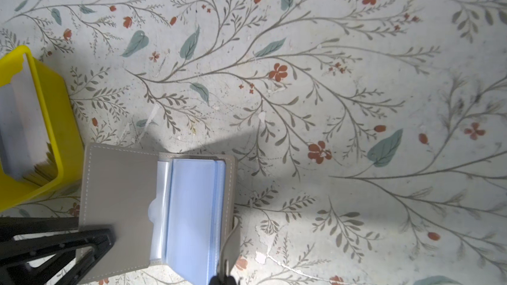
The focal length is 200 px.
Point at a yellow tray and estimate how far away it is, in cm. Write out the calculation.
Position in the image: (7, 192)
Endpoints: (2, 58), (40, 195)
Apparent span = sqrt((40 - 2)**2 + (195 - 58)**2) = 142 px
True span ~ 13.5 cm
Depth = focal length * true span / apparent span = 200 * 13.5 / 142 = 19.0 cm
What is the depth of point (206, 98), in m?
0.195
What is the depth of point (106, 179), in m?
0.159
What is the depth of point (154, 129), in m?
0.206
